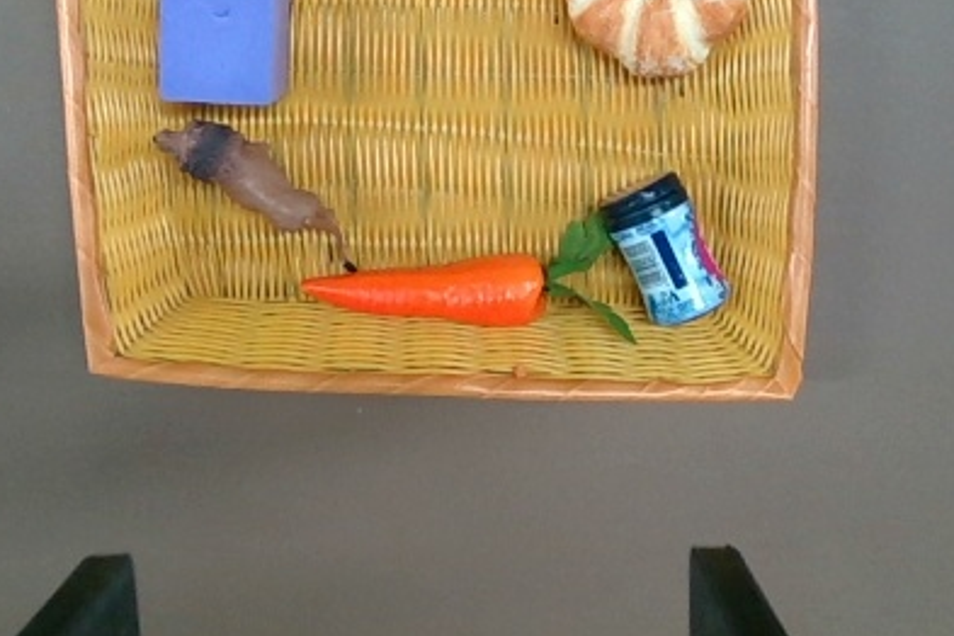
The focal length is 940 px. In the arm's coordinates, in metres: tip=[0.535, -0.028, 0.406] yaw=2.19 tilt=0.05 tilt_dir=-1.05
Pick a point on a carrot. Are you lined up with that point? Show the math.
Carrot: at (491, 290)
Spot straight below the gripper: (486, 247)
Gap right in the image ≈ 0.004 m
Gap up in the image ≈ -0.020 m
Image right, in the arm's axes = (cos(yaw), sin(yaw)) = (cos(2.19), sin(2.19)) = (-0.580, 0.814)
Image up, in the arm's axes = (-sin(yaw), cos(yaw)) = (-0.814, -0.580)
Move = gap right * image right + gap up * image up = 0.004 * (-0.580, 0.814) + (-0.020) * (-0.814, -0.580) = (0.014, 0.015) m
Goal = tip + move = (0.535, -0.028) + (0.014, 0.015) = (0.549, -0.013) m
Distance to move = sqrt(0.014^2 + 0.015^2) = 0.021 m
Lined up (within 0.02 m)? 0.021 >= 0.02, so no
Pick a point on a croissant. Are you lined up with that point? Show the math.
Croissant: at (659, 13)
Spot straight below the gripper: (486, 247)
Gap right in the image ≈ 0.094 m
Gap up in the image ≈ 0.132 m
Image right, in the arm's axes = (cos(yaw), sin(yaw)) = (cos(2.19), sin(2.19)) = (-0.580, 0.814)
Image up, in the arm's axes = (-sin(yaw), cos(yaw)) = (-0.814, -0.580)
Move = gap right * image right + gap up * image up = 0.094 * (-0.580, 0.814) + 0.132 * (-0.814, -0.580) = (-0.162, 0.000) m
Goal = tip + move = (0.535, -0.028) + (-0.162, 0.000) = (0.373, -0.028) m
Distance to move = sqrt((-0.162)^2 + 0.000^2) = 0.162 m
Lined up (within 0.02 m)? 0.162 >= 0.02, so no
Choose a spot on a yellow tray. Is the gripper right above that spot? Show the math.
Yellow tray: at (450, 115)
Spot straight below the gripper: (486, 247)
Gap right in the image ≈ -0.021 m
Gap up in the image ≈ 0.080 m
Image right, in the arm's axes = (cos(yaw), sin(yaw)) = (cos(2.19), sin(2.19)) = (-0.580, 0.814)
Image up, in the arm's axes = (-sin(yaw), cos(yaw)) = (-0.814, -0.580)
Move = gap right * image right + gap up * image up = -0.021 * (-0.580, 0.814) + 0.080 * (-0.814, -0.580) = (-0.053, -0.063) m
Goal = tip + move = (0.535, -0.028) + (-0.053, -0.063) = (0.482, -0.091) m
Distance to move = sqrt((-0.053)^2 + (-0.063)^2) = 0.082 m
Lined up (within 0.02 m)? 0.082 >= 0.02, so no
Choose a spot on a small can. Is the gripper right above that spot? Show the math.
Small can: at (649, 219)
Spot straight below the gripper: (486, 247)
Gap right in the image ≈ 0.090 m
Gap up in the image ≈ 0.022 m
Image right, in the arm's axes = (cos(yaw), sin(yaw)) = (cos(2.19), sin(2.19)) = (-0.580, 0.814)
Image up, in the arm's axes = (-sin(yaw), cos(yaw)) = (-0.814, -0.580)
Move = gap right * image right + gap up * image up = 0.090 * (-0.580, 0.814) + 0.022 * (-0.814, -0.580) = (-0.070, 0.060) m
Goal = tip + move = (0.535, -0.028) + (-0.070, 0.060) = (0.465, 0.032) m
Distance to move = sqrt((-0.070)^2 + 0.060^2) = 0.092 m
Lined up (within 0.02 m)? 0.092 >= 0.02, so no
